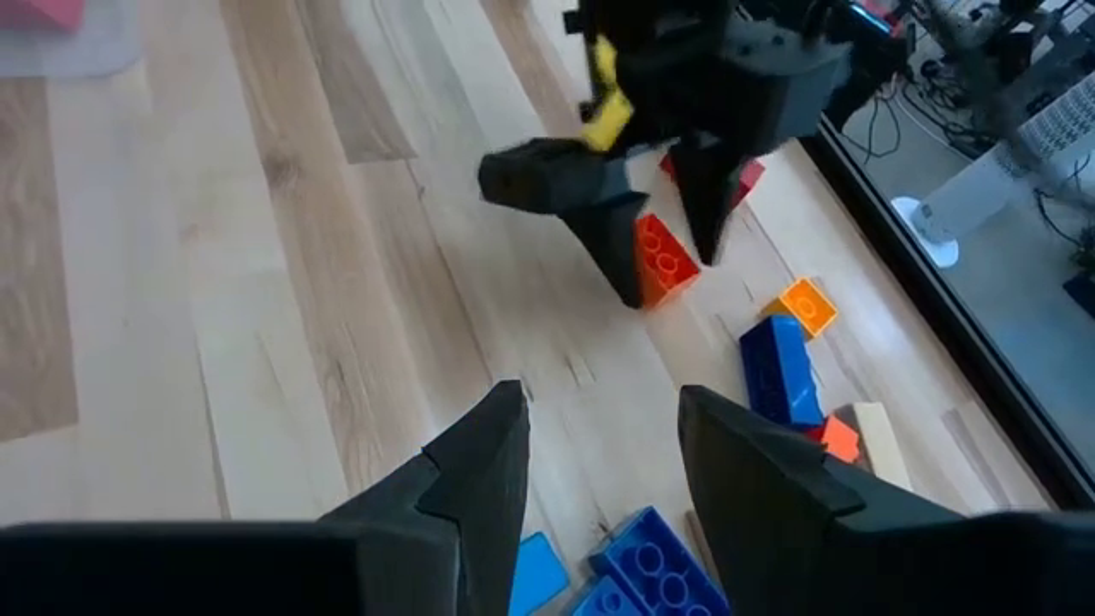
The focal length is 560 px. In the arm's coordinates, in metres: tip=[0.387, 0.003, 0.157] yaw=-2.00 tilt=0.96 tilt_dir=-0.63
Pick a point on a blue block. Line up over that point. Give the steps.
Blue block: pixel (774, 343)
Where the gripper would land: (474, 546)
Offset right in the picture ≈ 0.153 m
Offset up in the picture ≈ 0.110 m
Picture right, in the arm's axes = (cos(yaw), sin(yaw)) = (cos(-2.00), sin(-2.00)) = (-0.416, -0.909)
Picture up, in the arm's axes = (-sin(yaw), cos(yaw)) = (0.909, -0.416)
Move = offset right · picture right + offset up · picture up = 0.153 · (-0.416, -0.909) + 0.110 · (0.909, -0.416) = (0.036, -0.185) m
Target = tip + move = (0.387, 0.003) + (0.036, -0.185) = (0.423, -0.182) m
Distance to move = √(0.036² + (-0.185)²) = 0.188 m
Lined up before the move (within 0.02 m)? 0.188 ≥ 0.02, so no
